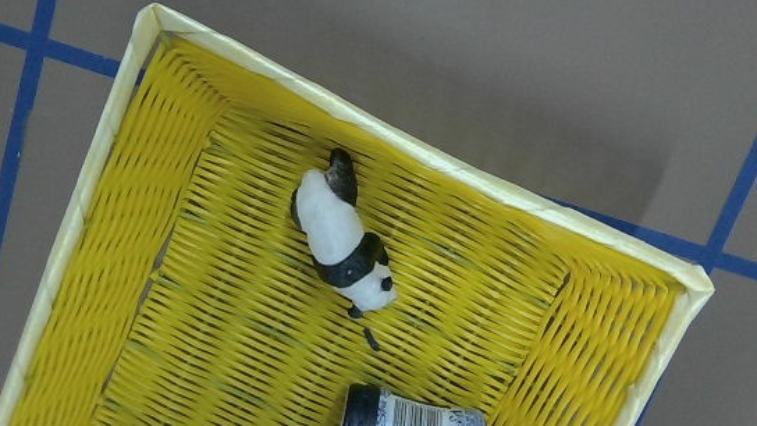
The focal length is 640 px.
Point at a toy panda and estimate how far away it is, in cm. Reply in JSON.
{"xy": [351, 261], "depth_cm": 32.4}
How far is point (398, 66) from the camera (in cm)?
35.4
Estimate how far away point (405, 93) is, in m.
0.358
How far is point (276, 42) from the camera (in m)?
0.351
